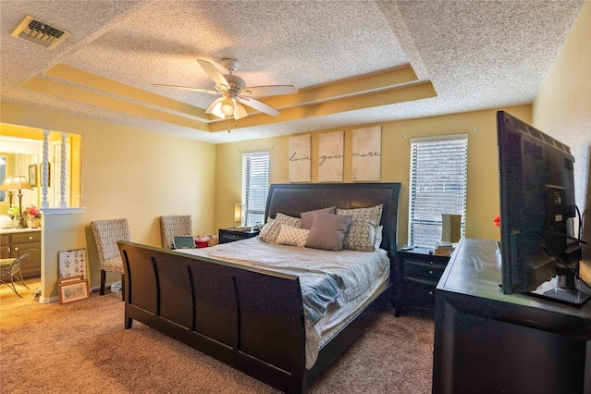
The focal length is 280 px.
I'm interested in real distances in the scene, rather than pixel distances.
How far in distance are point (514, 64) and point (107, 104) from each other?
421 centimetres

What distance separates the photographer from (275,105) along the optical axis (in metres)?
3.83

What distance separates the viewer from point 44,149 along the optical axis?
3.71 metres

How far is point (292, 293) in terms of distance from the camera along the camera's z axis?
1.77 meters

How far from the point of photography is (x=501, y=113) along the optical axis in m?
0.97

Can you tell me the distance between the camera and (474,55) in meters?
2.03

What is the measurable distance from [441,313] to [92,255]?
181 inches

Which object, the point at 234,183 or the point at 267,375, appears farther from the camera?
the point at 234,183

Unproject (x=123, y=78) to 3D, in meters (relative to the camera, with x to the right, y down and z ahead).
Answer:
(-1.97, -1.36, 3.26)

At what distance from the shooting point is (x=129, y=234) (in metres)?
4.38

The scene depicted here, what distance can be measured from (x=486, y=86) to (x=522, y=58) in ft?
1.81

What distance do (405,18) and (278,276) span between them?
5.61 ft

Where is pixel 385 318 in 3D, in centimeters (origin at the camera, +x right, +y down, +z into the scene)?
(102, 138, 320)

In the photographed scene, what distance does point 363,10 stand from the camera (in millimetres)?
1965

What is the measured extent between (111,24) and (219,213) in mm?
4160

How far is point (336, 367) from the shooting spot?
7.44 ft

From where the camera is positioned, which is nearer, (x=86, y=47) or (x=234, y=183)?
(x=86, y=47)

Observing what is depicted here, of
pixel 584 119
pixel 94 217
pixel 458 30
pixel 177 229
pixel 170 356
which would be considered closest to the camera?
pixel 584 119

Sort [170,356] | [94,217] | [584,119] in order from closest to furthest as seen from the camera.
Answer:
[584,119]
[170,356]
[94,217]

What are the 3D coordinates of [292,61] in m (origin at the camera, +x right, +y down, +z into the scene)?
(-0.03, -1.32, 2.77)

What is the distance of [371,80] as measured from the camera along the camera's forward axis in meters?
3.10

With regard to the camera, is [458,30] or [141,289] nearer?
[458,30]

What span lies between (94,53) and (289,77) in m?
1.87
